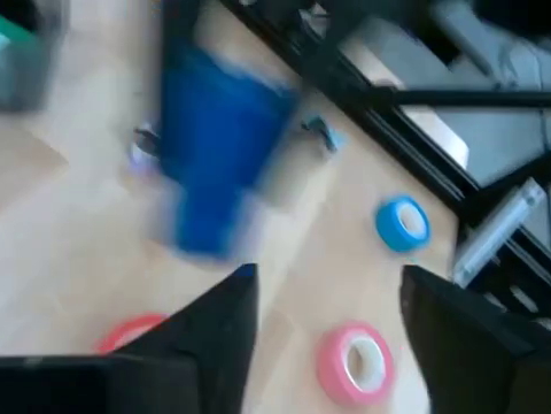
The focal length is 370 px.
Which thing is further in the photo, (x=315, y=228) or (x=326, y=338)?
(x=315, y=228)

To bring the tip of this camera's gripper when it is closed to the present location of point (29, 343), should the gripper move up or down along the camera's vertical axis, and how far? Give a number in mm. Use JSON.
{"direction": "down", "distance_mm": 58}

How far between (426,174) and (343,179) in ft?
0.471

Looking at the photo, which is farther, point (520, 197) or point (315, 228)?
point (520, 197)

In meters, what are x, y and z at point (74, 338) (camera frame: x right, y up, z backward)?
(-0.122, -0.080, -0.228)

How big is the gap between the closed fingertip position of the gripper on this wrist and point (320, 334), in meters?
0.225

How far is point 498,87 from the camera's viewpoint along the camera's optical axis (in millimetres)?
393

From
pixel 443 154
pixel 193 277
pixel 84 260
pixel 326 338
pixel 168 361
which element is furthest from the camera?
pixel 443 154

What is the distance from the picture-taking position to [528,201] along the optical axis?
1.421 ft

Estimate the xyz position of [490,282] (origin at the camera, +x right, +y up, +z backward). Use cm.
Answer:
(32.7, -11.5, -54.7)

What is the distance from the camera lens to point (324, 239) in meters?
0.365

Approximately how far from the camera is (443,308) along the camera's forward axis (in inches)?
3.10

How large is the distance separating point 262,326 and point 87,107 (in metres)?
0.222

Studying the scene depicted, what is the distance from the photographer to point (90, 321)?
0.237 metres

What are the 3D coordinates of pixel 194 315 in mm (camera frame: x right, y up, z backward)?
(-16, -22, -74)

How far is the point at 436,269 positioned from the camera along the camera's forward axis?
431mm

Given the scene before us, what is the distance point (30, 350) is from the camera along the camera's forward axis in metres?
0.216

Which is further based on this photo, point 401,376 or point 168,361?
point 401,376

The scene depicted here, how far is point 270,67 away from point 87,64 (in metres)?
0.203

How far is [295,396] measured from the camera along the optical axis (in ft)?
0.916

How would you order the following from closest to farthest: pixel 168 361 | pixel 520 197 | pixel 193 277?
1. pixel 168 361
2. pixel 193 277
3. pixel 520 197

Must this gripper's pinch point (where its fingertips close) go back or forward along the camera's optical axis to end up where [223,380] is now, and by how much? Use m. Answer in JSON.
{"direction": "back", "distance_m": 0.035}

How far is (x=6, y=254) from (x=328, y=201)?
10.82 inches

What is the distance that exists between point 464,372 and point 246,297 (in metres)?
0.049

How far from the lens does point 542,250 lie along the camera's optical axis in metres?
0.547

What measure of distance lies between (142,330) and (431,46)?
0.725 metres

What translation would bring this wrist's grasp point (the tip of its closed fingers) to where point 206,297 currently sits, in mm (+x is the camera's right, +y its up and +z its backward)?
(-31, 0, 25)
